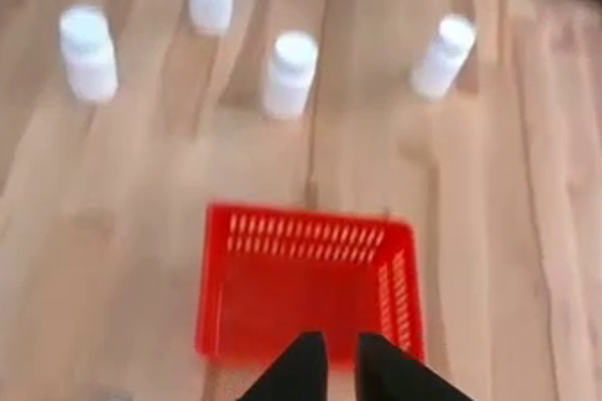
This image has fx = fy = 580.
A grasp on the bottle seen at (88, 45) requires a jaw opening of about 38 millimetres.
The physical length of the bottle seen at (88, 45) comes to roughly 75 millimetres.
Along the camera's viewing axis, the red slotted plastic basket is 462 millimetres out.
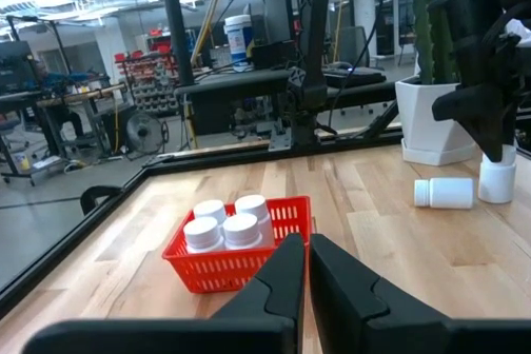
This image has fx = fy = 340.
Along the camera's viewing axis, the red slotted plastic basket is 335 millimetres out.
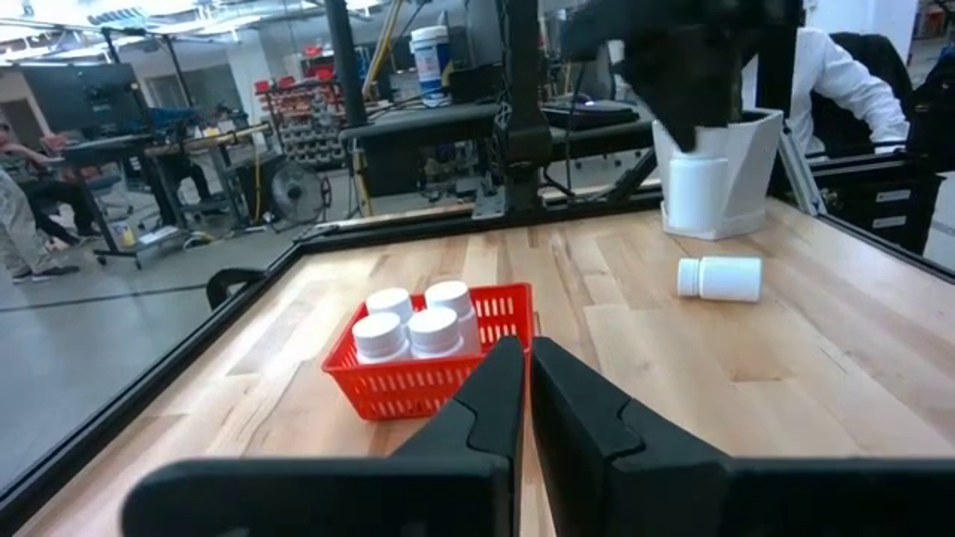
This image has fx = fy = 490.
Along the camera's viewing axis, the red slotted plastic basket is 336 millimetres out.
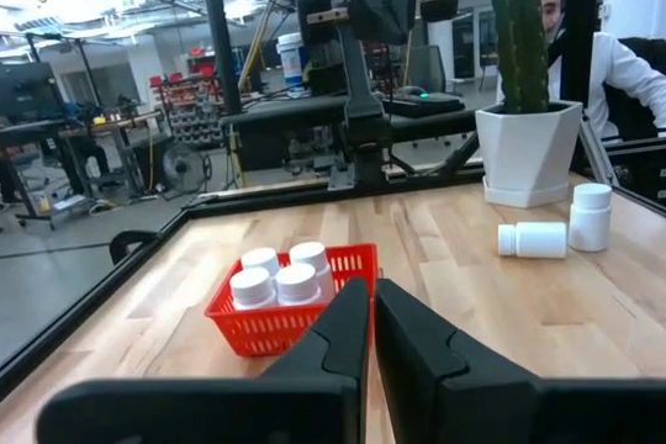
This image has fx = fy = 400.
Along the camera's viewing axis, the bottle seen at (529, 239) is 426 millimetres out.
